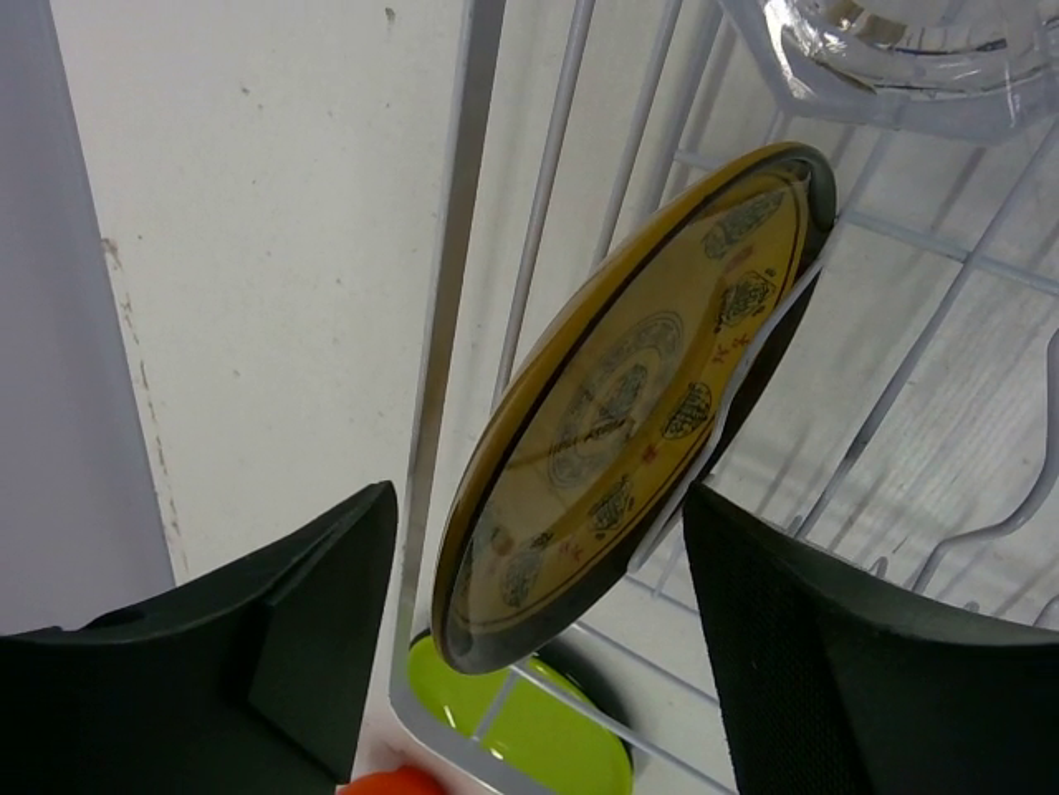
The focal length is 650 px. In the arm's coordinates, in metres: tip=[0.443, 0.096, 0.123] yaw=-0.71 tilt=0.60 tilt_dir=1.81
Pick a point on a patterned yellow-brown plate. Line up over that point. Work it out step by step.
Patterned yellow-brown plate: pixel (601, 423)
Going straight down, the gripper lands at: (536, 485)
Offset right in the picture ~ 0.003 m
Offset up in the picture ~ 0.003 m
Picture right, in the arm's axes = (cos(yaw), sin(yaw)) = (cos(-0.71), sin(-0.71)) = (0.758, -0.652)
Picture up, in the arm's axes = (-sin(yaw), cos(yaw)) = (0.652, 0.758)
Move = offset right * picture right + offset up * picture up = 0.003 * (0.758, -0.652) + 0.003 * (0.652, 0.758) = (0.004, 0.000) m
New position = tip + move = (0.443, 0.096) + (0.004, 0.000) = (0.447, 0.096) m
Length of the move = sqrt(0.004**2 + 0.000**2) = 0.004 m
Lined up before the move (within 0.02 m)? 0.004 < 0.02, so yes
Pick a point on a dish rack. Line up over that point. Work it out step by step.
Dish rack: pixel (902, 431)
Going straight down, the gripper lands at: (536, 485)
Offset right in the picture ~ 0.075 m
Offset up in the picture ~ -0.025 m (as if seen from straight overhead; perspective puts the point's pixel above the landing spot)
Picture right, in the arm's axes = (cos(yaw), sin(yaw)) = (cos(-0.71), sin(-0.71)) = (0.758, -0.652)
Picture up, in the arm's axes = (-sin(yaw), cos(yaw)) = (0.652, 0.758)
Move = offset right * picture right + offset up * picture up = 0.075 * (0.758, -0.652) + (-0.025) * (0.652, 0.758) = (0.041, -0.068) m
New position = tip + move = (0.443, 0.096) + (0.041, -0.068) = (0.484, 0.028) m
Length of the move = sqrt(0.041**2 + (-0.068)**2) = 0.079 m
Lined up before the move (within 0.02 m)? 0.079 >= 0.02, so no
